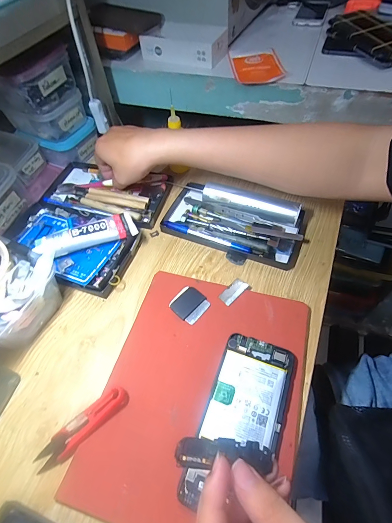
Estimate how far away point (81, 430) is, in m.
0.29
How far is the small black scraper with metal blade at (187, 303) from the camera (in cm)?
36.3
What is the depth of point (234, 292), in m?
0.37
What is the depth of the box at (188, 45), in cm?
58.7
